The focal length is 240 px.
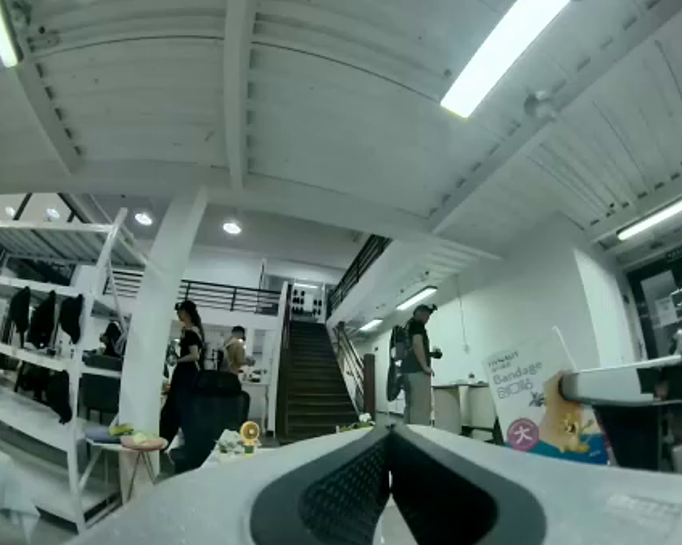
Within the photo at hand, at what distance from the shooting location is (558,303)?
2.007m

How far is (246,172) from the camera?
7.537ft

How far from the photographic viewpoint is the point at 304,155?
7.021 ft

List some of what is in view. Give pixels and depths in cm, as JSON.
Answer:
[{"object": "box", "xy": [563, 425], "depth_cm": 12.9}]

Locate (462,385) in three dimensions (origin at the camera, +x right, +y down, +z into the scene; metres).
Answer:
(1.633, 1.540, 2.817)

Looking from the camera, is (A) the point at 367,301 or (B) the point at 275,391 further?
(A) the point at 367,301

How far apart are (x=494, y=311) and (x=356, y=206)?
91.27 inches

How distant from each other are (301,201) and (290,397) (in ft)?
10.769

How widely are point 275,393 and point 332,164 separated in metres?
3.060

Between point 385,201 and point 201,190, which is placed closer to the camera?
point 201,190

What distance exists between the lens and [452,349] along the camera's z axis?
3.539 meters

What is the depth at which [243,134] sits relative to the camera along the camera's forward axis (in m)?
1.865

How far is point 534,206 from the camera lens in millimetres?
2228

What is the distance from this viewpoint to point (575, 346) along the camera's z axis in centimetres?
171.1

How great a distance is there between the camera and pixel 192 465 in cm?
122.1

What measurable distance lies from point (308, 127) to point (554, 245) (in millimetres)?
2868

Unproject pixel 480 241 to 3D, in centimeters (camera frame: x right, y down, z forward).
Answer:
(178.5, -44.6, 284.8)

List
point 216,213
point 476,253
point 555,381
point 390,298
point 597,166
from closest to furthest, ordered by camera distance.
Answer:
1. point 555,381
2. point 597,166
3. point 476,253
4. point 390,298
5. point 216,213
